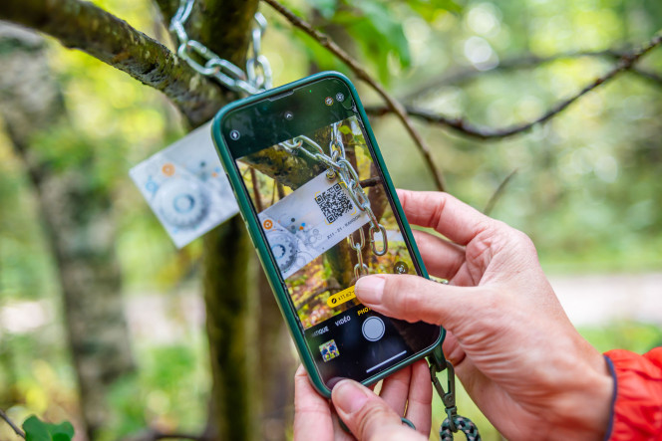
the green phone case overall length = 146mm.
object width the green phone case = 72mm.
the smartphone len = 152mm.
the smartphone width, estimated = 73mm.
